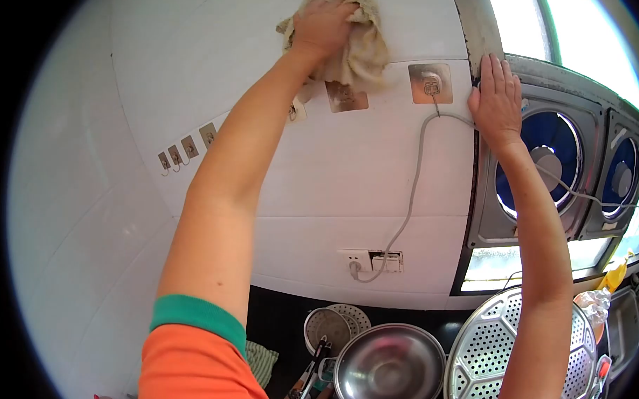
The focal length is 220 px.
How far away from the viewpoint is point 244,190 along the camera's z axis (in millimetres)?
175

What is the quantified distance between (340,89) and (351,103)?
0.031 m

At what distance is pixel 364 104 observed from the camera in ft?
1.073

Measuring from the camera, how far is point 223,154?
0.159m

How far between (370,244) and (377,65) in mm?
392

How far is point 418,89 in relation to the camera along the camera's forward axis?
0.278 m

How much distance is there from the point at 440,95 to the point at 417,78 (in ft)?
0.146

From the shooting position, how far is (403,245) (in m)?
0.473

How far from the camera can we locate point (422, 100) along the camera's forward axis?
0.943ft

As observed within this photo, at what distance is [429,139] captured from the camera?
30.4cm

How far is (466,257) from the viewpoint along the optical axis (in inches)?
16.55

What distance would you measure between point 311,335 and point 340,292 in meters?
0.205

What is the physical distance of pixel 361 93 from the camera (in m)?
0.317

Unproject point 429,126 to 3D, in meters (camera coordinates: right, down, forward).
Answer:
(0.168, -0.117, 0.292)

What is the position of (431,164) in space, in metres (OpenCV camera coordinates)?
(0.186, -0.062, 0.325)

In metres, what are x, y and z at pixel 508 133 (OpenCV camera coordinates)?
(0.255, -0.097, 0.201)
